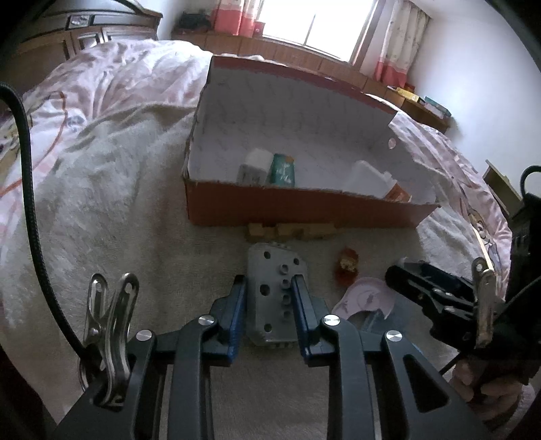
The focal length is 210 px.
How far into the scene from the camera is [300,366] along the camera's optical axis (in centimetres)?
11.6

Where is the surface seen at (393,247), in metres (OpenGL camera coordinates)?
(0.132, -0.022, -0.198)

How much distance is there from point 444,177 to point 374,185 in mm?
358

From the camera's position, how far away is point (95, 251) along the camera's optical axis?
0.352 feet

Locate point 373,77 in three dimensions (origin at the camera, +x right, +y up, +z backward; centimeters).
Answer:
(137.8, 203.6, -202.0)

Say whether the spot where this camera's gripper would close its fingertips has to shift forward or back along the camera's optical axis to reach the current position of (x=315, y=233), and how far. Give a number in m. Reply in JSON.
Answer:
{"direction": "forward", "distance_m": 0.037}

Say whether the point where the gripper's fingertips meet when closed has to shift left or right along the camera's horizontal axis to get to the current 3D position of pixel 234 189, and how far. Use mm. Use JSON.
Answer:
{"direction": "left", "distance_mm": 23}

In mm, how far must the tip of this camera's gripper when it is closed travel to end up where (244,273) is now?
23

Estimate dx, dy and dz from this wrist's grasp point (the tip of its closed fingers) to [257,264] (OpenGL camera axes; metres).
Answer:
(-0.008, 0.013, 0.010)

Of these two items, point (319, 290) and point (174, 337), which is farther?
point (319, 290)

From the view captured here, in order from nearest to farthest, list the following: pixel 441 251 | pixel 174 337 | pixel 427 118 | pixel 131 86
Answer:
1. pixel 174 337
2. pixel 441 251
3. pixel 131 86
4. pixel 427 118

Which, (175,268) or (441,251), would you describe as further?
(441,251)

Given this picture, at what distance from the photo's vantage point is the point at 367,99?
0.228m

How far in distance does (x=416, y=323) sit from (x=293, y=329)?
0.143 metres

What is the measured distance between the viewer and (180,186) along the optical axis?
16.8 centimetres

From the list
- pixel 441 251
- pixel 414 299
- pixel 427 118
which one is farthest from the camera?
pixel 427 118

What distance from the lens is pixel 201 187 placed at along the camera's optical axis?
120mm

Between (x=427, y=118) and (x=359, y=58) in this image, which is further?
(x=359, y=58)

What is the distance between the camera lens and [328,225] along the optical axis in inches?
6.89

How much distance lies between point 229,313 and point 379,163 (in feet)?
1.026

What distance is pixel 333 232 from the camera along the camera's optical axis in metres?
0.174

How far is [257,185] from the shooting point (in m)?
0.126

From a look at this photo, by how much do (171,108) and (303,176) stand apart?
20.2cm

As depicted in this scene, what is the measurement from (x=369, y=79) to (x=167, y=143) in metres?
2.690

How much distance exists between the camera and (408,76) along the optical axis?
6.045 feet

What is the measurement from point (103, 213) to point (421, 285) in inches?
9.57

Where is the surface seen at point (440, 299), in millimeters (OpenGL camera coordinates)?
(108, -45, -94)
